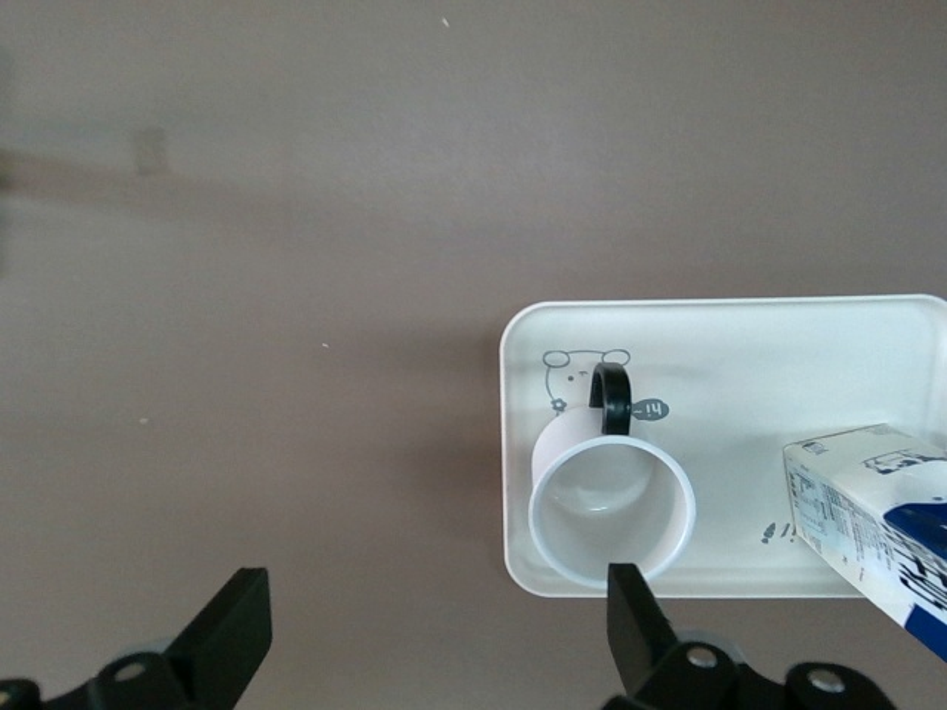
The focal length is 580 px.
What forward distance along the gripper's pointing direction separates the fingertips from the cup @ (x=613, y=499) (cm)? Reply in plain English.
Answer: The cup @ (x=613, y=499) is 25 cm ahead.
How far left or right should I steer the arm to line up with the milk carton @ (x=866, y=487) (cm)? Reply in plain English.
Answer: About 23 cm right, I think.
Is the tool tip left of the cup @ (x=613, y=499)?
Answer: Yep.
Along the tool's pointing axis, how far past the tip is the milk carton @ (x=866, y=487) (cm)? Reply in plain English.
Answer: The milk carton @ (x=866, y=487): 15 cm.
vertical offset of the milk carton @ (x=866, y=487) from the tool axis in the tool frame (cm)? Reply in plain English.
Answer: Shift 2 cm down.
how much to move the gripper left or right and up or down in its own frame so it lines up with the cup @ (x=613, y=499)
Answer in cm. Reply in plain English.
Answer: Shift 11 cm right and 6 cm down.
